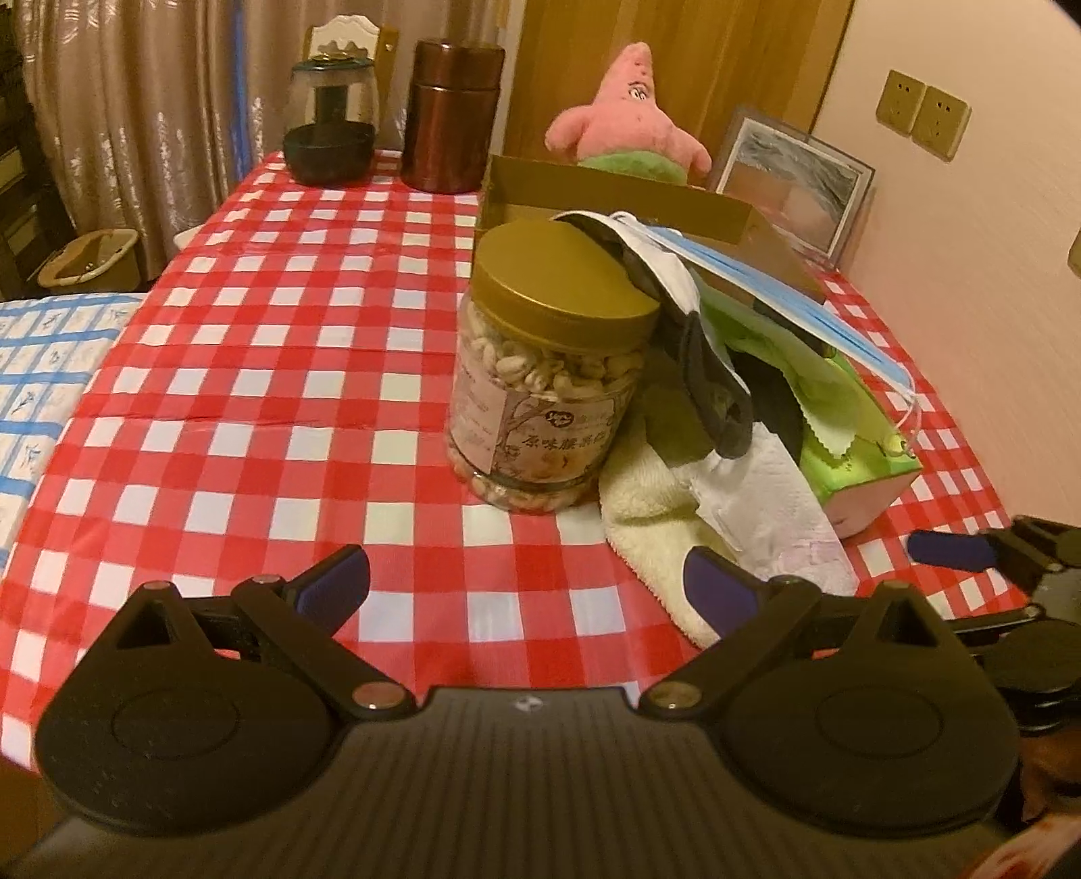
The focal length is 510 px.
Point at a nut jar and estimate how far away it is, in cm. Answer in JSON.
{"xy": [553, 322], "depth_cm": 20.3}
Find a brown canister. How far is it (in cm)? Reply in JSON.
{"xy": [456, 78], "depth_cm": 47.1}
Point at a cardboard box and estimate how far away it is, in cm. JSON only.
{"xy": [519, 187], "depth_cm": 54.7}
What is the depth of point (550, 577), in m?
0.265
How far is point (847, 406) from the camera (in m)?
0.231
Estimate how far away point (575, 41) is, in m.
0.556
